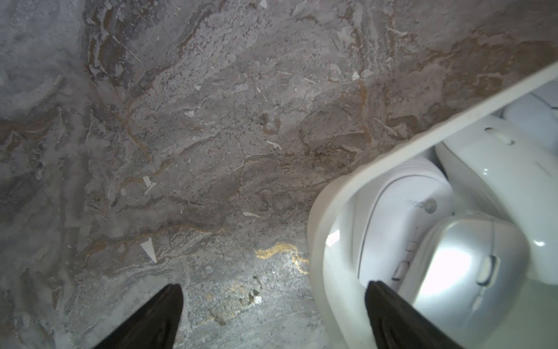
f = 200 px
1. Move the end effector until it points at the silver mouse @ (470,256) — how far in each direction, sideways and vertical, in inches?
4.3 inches right, 0.1 inches up
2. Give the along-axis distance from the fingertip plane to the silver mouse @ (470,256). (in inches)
0.6 inches
